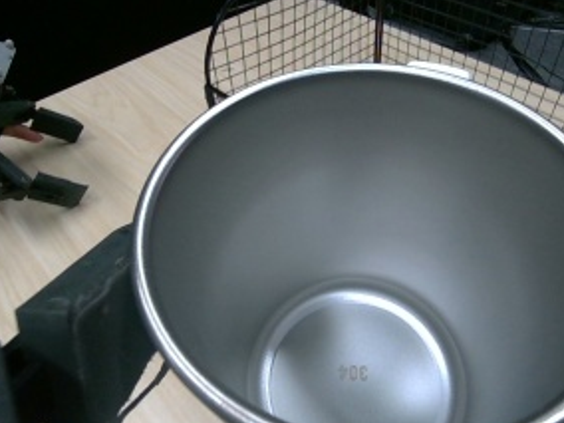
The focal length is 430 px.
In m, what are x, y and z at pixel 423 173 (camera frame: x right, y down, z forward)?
(0.034, -0.009, 0.101)

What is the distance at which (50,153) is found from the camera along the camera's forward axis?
1.490 feet

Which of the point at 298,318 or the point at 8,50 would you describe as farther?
the point at 8,50

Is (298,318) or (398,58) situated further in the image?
(398,58)

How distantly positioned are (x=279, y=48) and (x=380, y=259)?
503 millimetres

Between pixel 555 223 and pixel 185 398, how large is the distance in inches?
9.85

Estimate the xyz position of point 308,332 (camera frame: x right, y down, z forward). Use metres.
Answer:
(0.007, 0.031, 0.112)

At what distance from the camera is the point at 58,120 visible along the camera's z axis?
0.443 m

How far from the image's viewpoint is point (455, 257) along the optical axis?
0.101 metres

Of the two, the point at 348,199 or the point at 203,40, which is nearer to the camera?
the point at 348,199

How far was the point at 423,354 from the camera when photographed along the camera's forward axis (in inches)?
4.06

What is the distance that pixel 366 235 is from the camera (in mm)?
113

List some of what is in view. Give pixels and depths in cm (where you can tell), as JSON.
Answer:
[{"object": "basket", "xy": [326, 18]}, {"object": "shiny steel cup", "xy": [386, 267], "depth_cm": 11.4}]

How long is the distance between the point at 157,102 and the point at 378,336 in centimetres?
44.8

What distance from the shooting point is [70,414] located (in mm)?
65

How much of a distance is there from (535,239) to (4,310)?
35.7 centimetres

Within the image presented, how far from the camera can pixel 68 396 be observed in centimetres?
6.4

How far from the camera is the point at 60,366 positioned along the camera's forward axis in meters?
0.063
